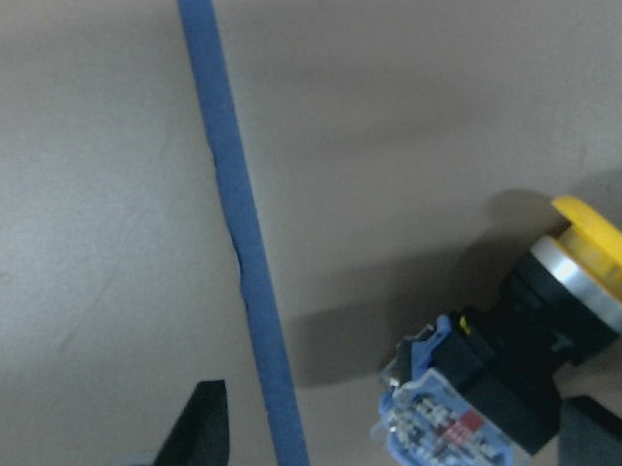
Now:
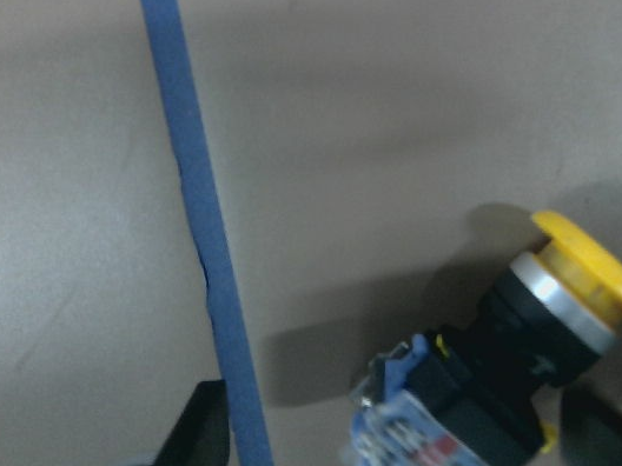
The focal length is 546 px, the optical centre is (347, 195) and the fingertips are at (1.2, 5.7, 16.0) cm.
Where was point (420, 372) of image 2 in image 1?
[444, 351]
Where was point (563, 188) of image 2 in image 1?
[585, 176]
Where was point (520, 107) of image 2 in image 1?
[543, 98]
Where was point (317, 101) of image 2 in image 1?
[345, 93]
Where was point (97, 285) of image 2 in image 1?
[135, 271]
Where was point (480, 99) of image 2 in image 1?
[503, 90]
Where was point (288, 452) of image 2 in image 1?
[319, 430]
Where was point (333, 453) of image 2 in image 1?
[364, 431]
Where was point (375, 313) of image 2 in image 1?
[402, 294]
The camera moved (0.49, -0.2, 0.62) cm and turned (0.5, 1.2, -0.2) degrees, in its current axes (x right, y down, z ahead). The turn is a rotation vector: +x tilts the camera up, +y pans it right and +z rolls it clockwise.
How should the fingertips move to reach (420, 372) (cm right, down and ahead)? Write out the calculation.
In image 1: (444, 351)
Lens distortion: small
With the camera's turn undone = (444, 351) rotated by (-0.5, -1.2, 0.2) degrees = (432, 356)
Disparity in y = 356 - 372 = -16 px
Pixels from centre = 356 - 195 = 161 px
Depth = (focal length · move down - pixels from centre · move ahead) / disparity = (546 · (-0.2) - 161 · 0.62) / (-16) = (-109.2 - 99.82) / (-16) = -209.02 / (-16) = 13.1 cm
Right of the camera = (x - centre x) · depth / focal length = (420 - 347) · 13.1 / 546 = 1.8 cm
Down from the camera = (y - centre y) · depth / focal length = (372 - 195) · 13.1 / 546 = 4.2 cm
From the fingertips = (right, down, depth) - fingertips = (1.8, 4.2, 13.1) - (1.2, 5.7, 16.0) = (0.6, -1.5, -2.9) cm
Between the fingers? maybe
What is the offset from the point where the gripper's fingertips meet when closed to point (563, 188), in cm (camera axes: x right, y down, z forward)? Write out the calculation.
In image 1: (585, 176)
Lens distortion: small
With the camera's turn undone = (585, 176) rotated by (-0.5, -1.2, 0.2) degrees = (572, 182)
Disparity in x = 572 - 563 = 9 px, too small to triangulate
Estimated depth ≈ 14.9 cm
Right of the camera = (x - centre x) · depth / focal length = (563 - 347) · 14.9 / 546 = 5.9 cm
Down from the camera = (y - centre y) · depth / focal length = (188 - 195) · 14.9 / 546 = -0.2 cm
From the fingertips = (right, down, depth) - fingertips = (5.9, -0.2, 14.9) - (1.2, 5.7, 16.0) = (4.7, -5.9, -1.1) cm
Between the fingers? no
